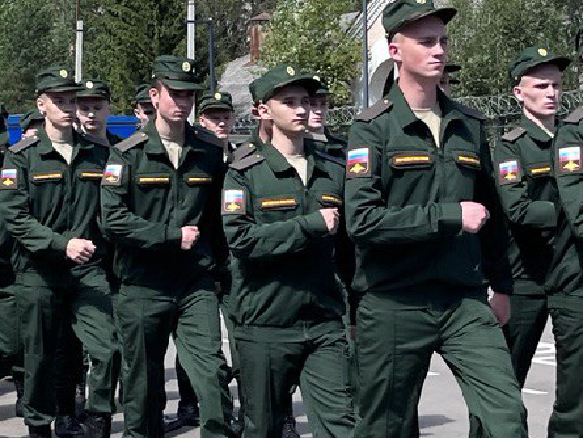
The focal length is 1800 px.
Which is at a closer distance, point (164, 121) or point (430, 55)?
point (430, 55)

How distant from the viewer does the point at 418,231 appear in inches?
238

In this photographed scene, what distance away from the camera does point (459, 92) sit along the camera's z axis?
57.9 metres

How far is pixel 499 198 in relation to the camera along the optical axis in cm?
655

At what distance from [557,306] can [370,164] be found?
0.90 m

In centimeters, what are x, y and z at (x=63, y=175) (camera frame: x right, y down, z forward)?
(-118, -23, 936)

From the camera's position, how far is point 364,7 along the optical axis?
45.3 m

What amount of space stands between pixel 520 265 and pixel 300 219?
4.62ft

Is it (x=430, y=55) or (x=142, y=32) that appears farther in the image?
(x=142, y=32)

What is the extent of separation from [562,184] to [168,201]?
2.59 meters

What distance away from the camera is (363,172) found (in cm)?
626

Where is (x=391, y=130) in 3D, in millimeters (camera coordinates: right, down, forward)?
(350, -310, 6309)

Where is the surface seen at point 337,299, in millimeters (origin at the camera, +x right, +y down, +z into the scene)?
(186, 327, 7302)

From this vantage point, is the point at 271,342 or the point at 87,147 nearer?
the point at 271,342

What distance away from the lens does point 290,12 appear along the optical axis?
66.7 meters

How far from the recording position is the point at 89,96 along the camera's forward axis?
9.63 metres

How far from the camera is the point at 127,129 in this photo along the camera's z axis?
31.2 meters

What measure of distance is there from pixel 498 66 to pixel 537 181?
2077 inches

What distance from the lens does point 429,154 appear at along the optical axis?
20.6 feet

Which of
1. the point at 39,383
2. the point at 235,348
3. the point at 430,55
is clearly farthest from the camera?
the point at 39,383

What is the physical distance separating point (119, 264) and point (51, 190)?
3.07ft

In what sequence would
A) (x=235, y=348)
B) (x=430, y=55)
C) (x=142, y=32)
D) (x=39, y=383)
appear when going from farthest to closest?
(x=142, y=32) > (x=39, y=383) > (x=235, y=348) > (x=430, y=55)

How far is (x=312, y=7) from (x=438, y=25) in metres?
58.7
